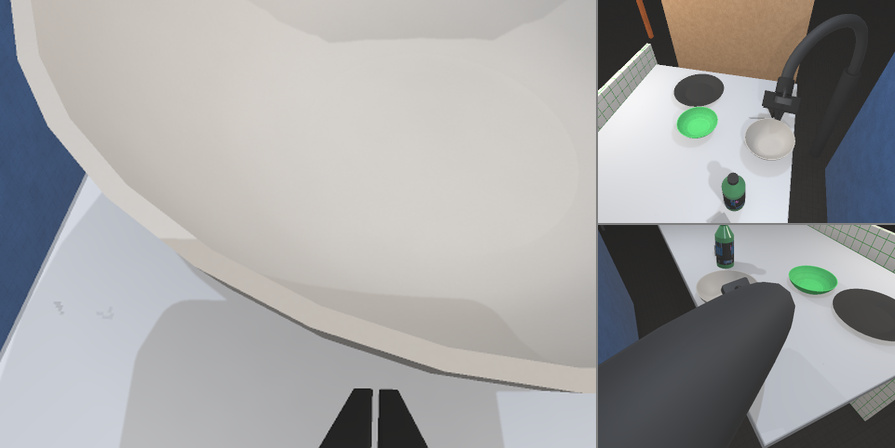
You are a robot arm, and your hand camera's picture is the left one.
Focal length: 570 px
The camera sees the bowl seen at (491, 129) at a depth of 16.1 centimetres.
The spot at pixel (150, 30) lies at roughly 13.9 centimetres from the camera.
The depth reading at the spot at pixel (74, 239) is 14.2 centimetres.
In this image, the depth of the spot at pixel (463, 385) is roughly 12.1 centimetres.
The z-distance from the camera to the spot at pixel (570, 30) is 17.3 centimetres.
